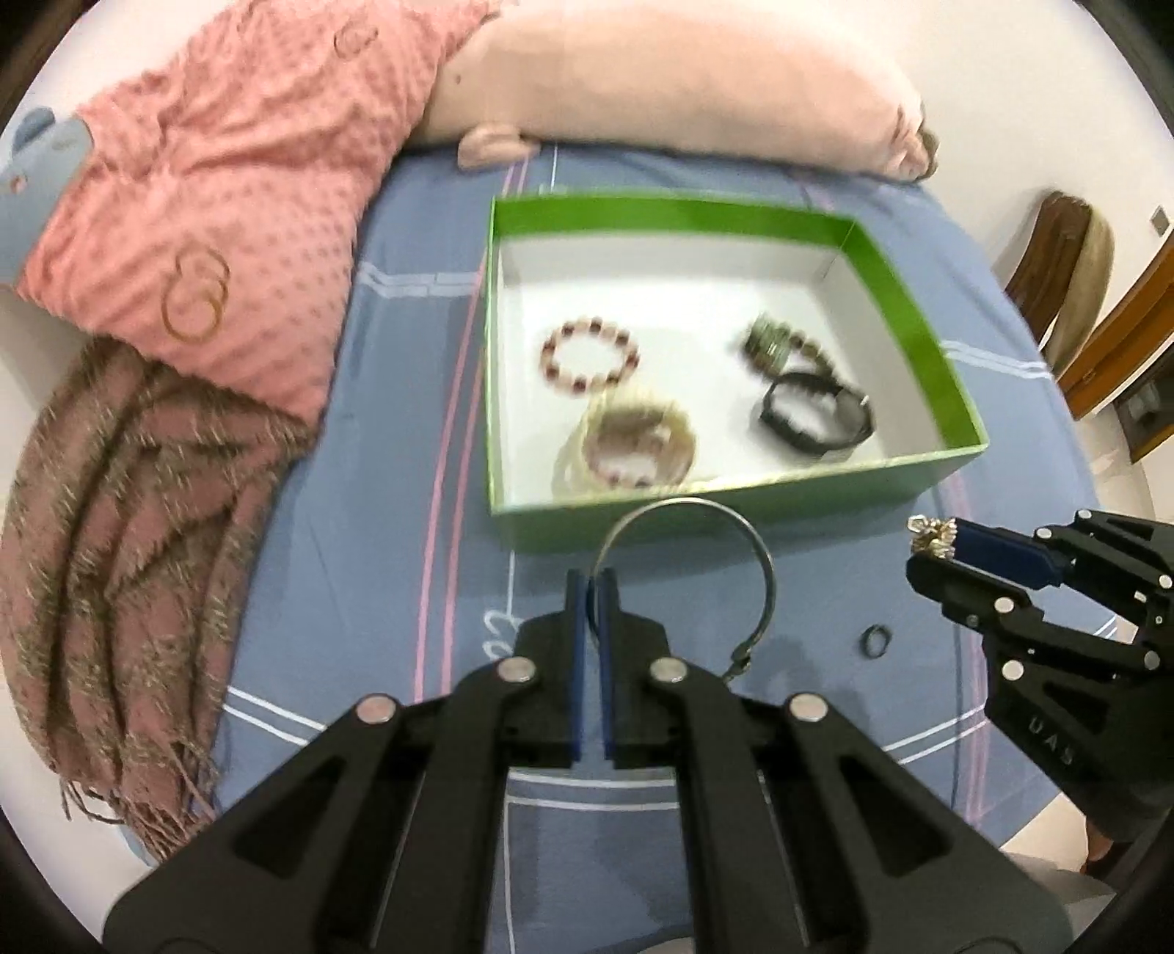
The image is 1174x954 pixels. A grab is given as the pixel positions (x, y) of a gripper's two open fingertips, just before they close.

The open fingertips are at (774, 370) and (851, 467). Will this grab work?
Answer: No

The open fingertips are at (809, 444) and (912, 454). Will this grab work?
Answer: No

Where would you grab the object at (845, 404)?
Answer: [[756, 445], [821, 370]]

